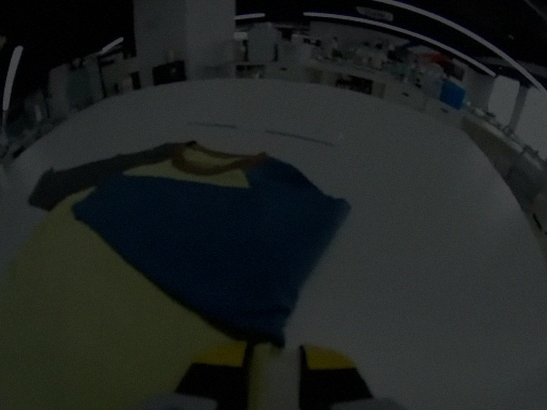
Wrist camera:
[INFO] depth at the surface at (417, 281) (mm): 146
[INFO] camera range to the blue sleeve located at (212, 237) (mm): 172
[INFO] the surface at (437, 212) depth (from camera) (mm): 214
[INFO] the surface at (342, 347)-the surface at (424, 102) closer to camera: surface at (342, 347)
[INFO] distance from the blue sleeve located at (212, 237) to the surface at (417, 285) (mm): 167
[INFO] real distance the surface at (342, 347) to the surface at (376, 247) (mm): 90
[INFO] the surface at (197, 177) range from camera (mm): 250
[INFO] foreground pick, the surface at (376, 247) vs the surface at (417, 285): surface at (417, 285)
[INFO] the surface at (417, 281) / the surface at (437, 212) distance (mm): 116
